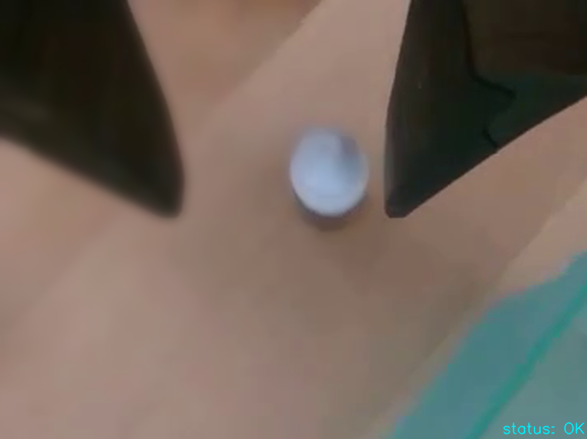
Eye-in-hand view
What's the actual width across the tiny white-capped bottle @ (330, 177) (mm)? about 19 mm
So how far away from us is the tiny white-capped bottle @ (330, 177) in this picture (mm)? about 123 mm
